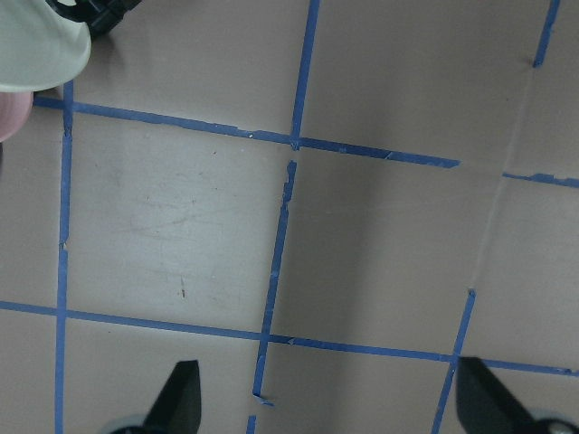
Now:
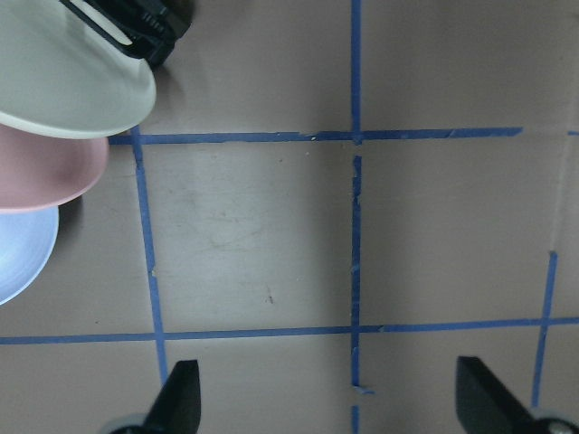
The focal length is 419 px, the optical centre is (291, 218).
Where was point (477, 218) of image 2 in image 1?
[401, 245]
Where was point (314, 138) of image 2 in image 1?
[251, 136]
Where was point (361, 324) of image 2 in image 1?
[271, 332]
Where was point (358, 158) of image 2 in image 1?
[293, 164]
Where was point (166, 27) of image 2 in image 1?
out of view
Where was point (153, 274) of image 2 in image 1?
[64, 247]
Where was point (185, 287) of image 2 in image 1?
[96, 266]
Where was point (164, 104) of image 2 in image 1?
[102, 74]
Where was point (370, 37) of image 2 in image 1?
[321, 47]
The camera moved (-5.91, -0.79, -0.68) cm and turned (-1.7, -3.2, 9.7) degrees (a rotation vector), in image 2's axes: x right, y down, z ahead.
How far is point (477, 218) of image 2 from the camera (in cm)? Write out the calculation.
Same point in image 1: (401, 245)
Lens distortion: small
Corrected for the turn = (401, 245) rotated by (1.7, 3.2, -9.7) degrees = (428, 212)
Disparity in x = 428 - 477 = -49 px
Pixels from centre = 428 - 291 = 137 px
Depth = (focal length * move right - pixels from centre * move ahead) / disparity = (419 * (-5.91) - 137 * (-0.68)) / (-49) = (-2476.29 - (-93.16)) / (-49) = -2383.13 / (-49) = 48.6 cm
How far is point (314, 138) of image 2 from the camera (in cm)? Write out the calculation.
Same point in image 1: (251, 136)
Lens distortion: small
Corrected for the turn = (251, 136) rotated by (1.7, 3.2, -9.7) degrees = (260, 129)
Disparity in x = 260 - 314 = -54 px
Pixels from centre = 260 - 291 = -31 px
Depth = (focal length * move right - pixels from centre * move ahead) / disparity = (419 * (-5.91) - (-31) * (-0.68)) / (-54) = (-2476.29 - 21.08) / (-54) = -2497.37 / (-54) = 46.2 cm
